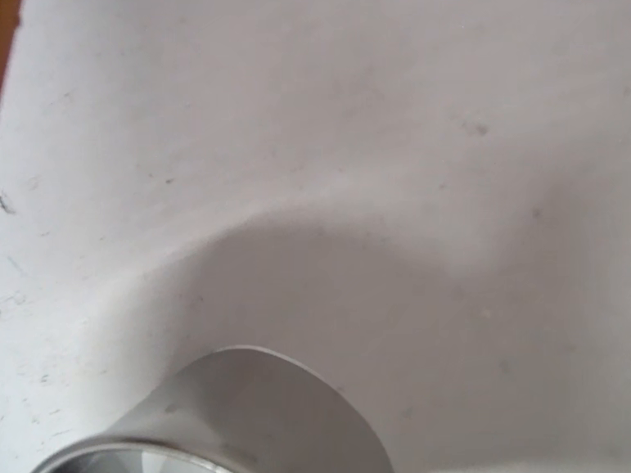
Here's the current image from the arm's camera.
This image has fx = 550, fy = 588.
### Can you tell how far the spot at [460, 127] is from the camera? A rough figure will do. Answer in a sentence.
The camera is 9 cm from the spot at [460, 127].

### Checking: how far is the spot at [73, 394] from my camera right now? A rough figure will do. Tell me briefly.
Maybe 13 cm.

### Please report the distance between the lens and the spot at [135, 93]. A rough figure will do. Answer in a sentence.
That's 11 cm.

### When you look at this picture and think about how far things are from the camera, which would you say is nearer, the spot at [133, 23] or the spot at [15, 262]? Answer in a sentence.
The spot at [133, 23] is closer.

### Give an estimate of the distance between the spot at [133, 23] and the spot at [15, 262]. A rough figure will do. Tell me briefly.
About 6 cm apart.

